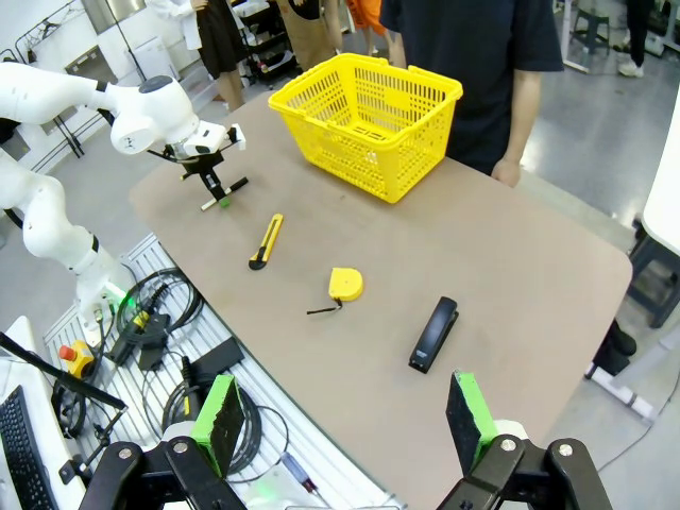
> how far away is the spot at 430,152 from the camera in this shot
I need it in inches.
29.7 in
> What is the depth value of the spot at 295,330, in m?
0.661 m
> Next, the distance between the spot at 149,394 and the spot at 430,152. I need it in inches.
32.9 in
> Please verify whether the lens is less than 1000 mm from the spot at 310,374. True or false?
true
